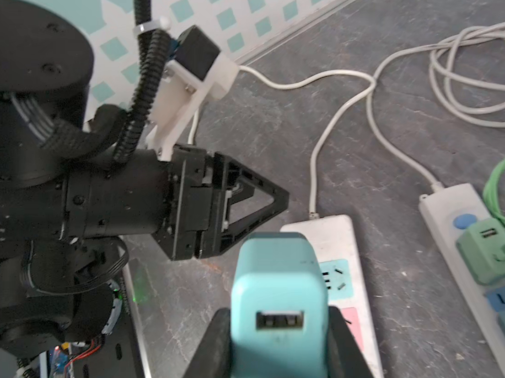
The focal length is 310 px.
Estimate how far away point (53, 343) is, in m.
0.278
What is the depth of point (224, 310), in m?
0.094
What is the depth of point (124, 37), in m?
0.475
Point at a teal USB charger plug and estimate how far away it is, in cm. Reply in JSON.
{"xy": [279, 290], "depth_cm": 8.0}
